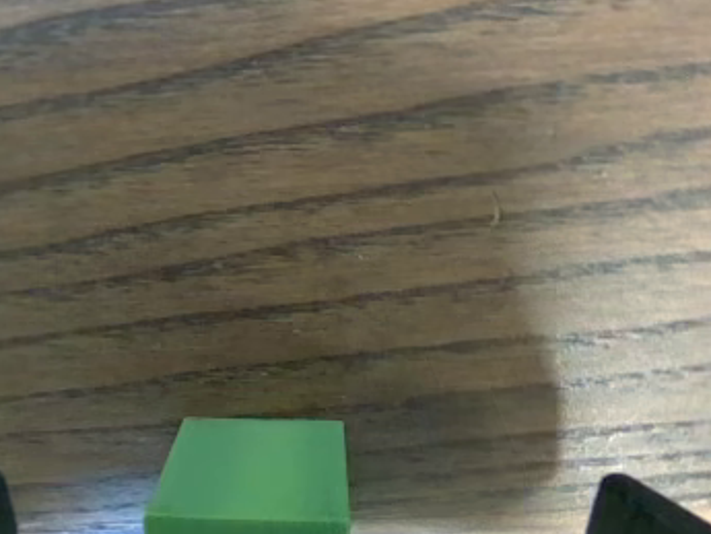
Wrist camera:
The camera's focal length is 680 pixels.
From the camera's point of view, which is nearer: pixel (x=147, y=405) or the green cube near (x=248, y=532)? The green cube near (x=248, y=532).
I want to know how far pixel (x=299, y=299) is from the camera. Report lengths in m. 0.10 m.
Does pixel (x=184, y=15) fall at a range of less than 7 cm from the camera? No.
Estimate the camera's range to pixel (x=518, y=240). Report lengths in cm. 10 cm.
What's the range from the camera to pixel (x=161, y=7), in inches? 4 in.
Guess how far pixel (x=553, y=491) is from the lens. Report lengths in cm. 11 cm.
